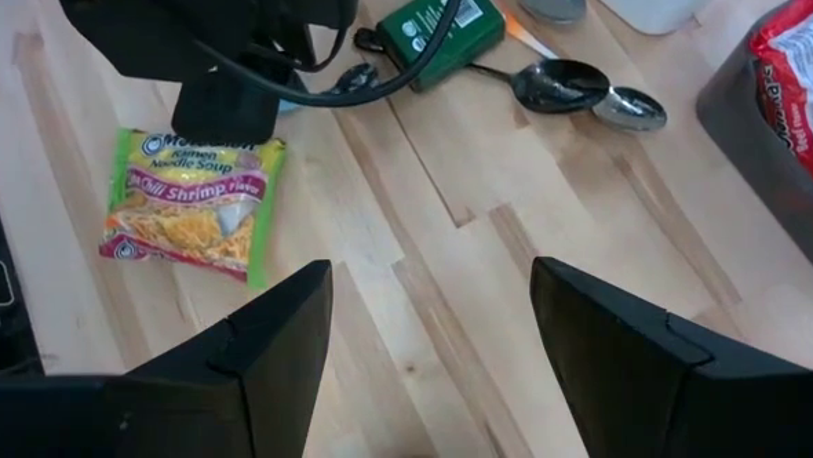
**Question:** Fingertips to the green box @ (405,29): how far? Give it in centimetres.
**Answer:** Looks like 27.2 centimetres.

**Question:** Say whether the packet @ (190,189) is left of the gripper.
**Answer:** Yes.

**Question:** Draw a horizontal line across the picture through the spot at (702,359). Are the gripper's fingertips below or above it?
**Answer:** The gripper's fingertips appear above the spot at (702,359) in the picture.

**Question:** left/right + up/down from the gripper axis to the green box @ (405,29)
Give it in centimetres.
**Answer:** It's 0.6 centimetres to the left and 6.2 centimetres up.

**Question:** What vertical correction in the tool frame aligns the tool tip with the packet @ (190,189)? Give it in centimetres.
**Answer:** For the arm to point straight at the packet @ (190,189), its up/down shift in the gripper's frame is 4.7 centimetres down.

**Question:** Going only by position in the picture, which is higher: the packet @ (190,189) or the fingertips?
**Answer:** The packet @ (190,189) is higher in the picture.

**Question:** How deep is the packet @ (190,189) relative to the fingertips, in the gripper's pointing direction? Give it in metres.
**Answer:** The packet @ (190,189): 0.215 metres.

